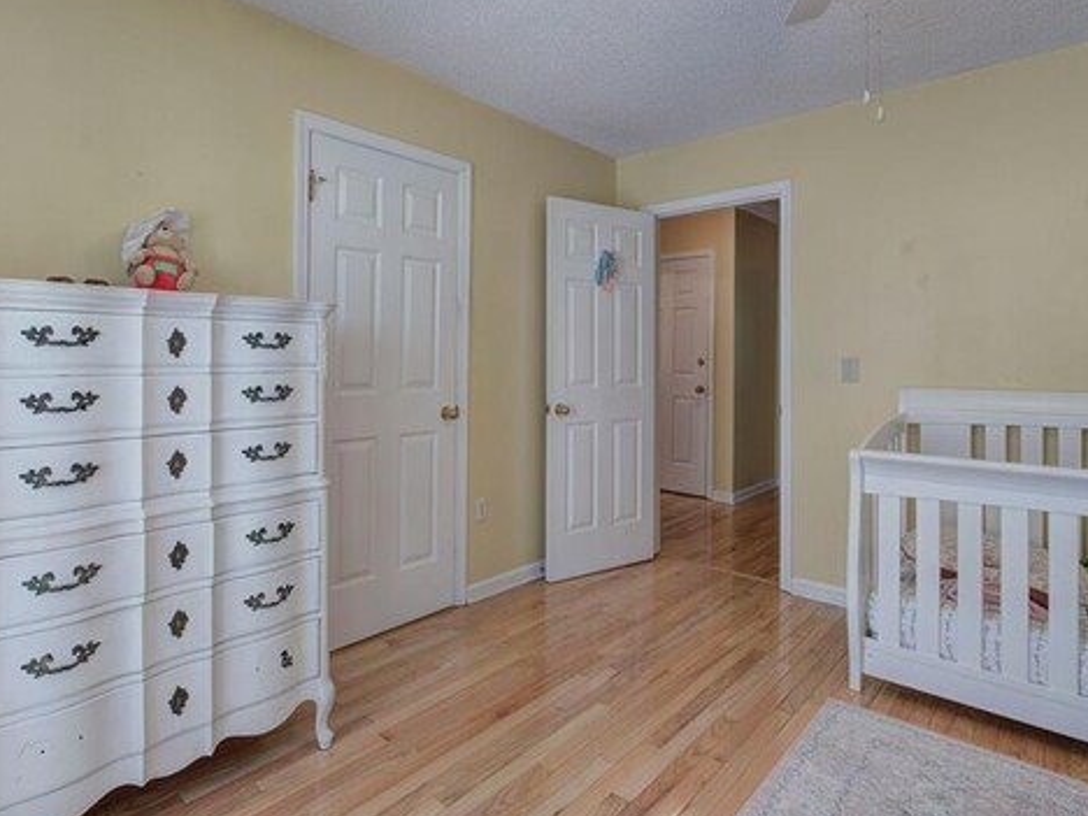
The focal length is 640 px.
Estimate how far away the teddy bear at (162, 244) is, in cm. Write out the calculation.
Opposite edges: (170, 208), (170, 291)
Actual size ≈ 23.4 cm
Size in the image = 291 − 208 = 83 px
Depth = focal length × actual size / size in the image = 640 × 23.4 / 83 = 180.4 cm
